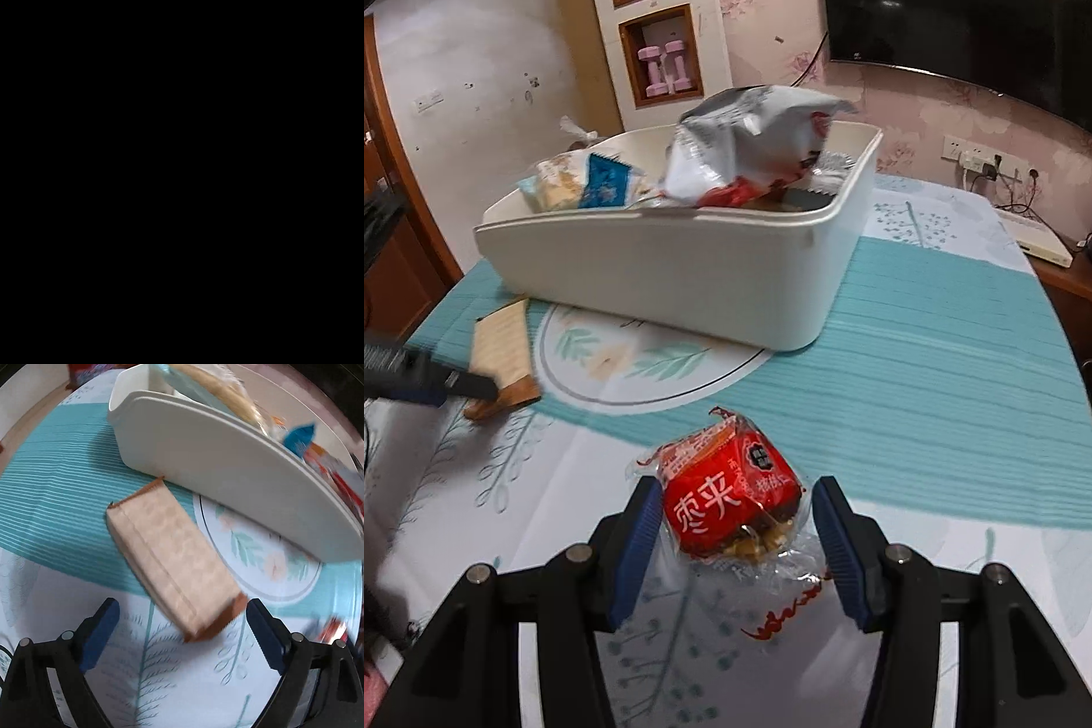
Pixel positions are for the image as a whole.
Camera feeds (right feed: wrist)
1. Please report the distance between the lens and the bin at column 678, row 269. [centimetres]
Close to 17.6 cm.
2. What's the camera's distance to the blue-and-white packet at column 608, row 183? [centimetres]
21.9 cm or so.
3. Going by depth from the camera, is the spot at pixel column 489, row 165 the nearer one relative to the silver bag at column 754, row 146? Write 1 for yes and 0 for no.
0
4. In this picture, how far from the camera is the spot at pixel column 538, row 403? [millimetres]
Close to 202 mm.
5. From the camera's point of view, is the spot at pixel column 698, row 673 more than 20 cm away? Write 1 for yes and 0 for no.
0
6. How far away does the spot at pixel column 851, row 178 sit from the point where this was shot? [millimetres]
Around 158 mm.
